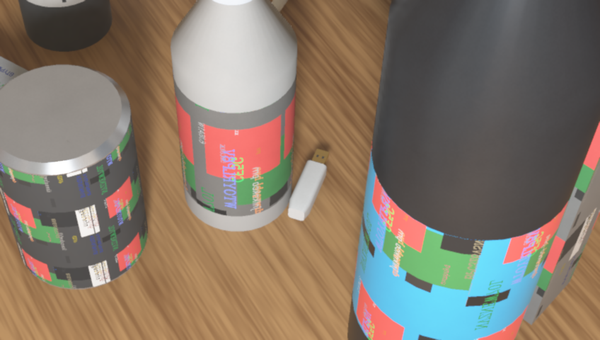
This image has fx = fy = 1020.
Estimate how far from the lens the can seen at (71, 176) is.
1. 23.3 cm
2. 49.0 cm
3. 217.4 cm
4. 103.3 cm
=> 2. 49.0 cm
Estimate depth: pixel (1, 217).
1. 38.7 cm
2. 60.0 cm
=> 2. 60.0 cm
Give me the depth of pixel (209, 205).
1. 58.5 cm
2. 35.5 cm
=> 1. 58.5 cm
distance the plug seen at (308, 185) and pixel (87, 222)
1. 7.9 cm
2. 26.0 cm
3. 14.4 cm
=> 3. 14.4 cm
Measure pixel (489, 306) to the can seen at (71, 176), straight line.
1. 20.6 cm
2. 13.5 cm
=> 1. 20.6 cm
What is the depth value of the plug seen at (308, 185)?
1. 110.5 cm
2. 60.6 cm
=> 2. 60.6 cm
